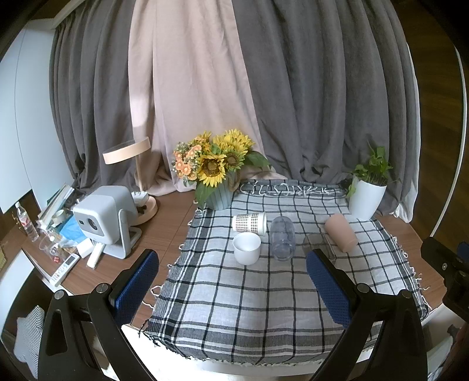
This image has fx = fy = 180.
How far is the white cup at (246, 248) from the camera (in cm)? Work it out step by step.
Physical size ≈ 8.4 cm
Endpoints: (246, 232), (246, 265)
Size in the image = 265 - 232 = 33 px
Distance = focal length * physical size / size in the image = 180 * 8.4 / 33 = 45.8 cm
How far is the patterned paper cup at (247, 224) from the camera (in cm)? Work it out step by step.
Physical size ≈ 10.1 cm
Endpoints: (232, 226), (266, 223)
Size in the image = sqrt((266 - 232)^2 + (226 - 223)^2) = 34 px
Distance = focal length * physical size / size in the image = 180 * 10.1 / 34 = 53.5 cm
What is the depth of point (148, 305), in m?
0.334
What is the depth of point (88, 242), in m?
0.469
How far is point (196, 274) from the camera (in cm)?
41.5
